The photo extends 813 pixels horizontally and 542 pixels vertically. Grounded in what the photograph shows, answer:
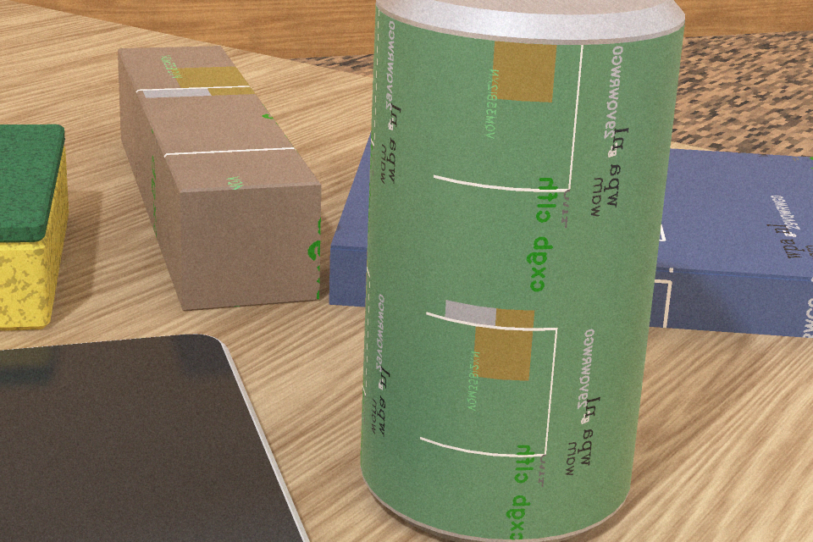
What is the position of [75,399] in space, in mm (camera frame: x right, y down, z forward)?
(-85, 33, 357)

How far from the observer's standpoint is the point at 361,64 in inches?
125.93

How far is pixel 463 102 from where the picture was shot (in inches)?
10.90

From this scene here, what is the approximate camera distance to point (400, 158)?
0.292 meters

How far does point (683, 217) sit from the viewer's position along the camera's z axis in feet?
1.546

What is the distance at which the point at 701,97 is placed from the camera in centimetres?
305.1

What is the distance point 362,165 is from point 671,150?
0.407 ft

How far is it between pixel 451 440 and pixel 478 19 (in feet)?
0.303

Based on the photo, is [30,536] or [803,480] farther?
[803,480]

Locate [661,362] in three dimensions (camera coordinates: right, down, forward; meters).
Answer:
(0.075, 0.027, 0.412)

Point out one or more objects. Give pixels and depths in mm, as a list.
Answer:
- can (512, 257): 286 mm

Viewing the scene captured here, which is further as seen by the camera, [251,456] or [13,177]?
[13,177]

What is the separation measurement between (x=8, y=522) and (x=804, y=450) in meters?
0.200

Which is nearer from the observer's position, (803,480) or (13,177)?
(803,480)

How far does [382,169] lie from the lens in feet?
0.982

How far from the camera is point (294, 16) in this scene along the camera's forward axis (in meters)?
3.191

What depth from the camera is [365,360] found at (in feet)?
1.068

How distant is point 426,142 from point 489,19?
2.9 cm
